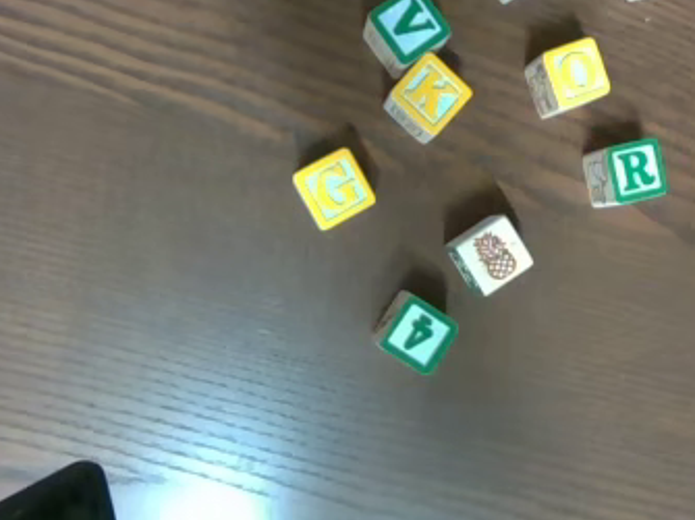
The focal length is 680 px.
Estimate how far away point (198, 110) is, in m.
0.333
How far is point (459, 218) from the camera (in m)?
0.360
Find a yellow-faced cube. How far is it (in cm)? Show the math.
Position in the image: (330, 181)
Edges: (318, 160), (350, 218)
Size in the image = √((350 − 318)² + (218 − 160)²) = 66 px
True size ≈ 3.1 cm
Distance from the camera = focal length × true size / size in the image = 680 × 3.1 / 66 = 31.9 cm
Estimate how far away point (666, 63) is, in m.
0.379
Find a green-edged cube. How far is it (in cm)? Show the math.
Position in the image: (413, 332)
Edges: (384, 313), (445, 352)
Size in the image = √((445 − 384)² + (352 − 313)²) = 72 px
True size ≈ 3.6 cm
Distance from the camera = focal length × true size / size in the image = 680 × 3.6 / 72 = 34.0 cm
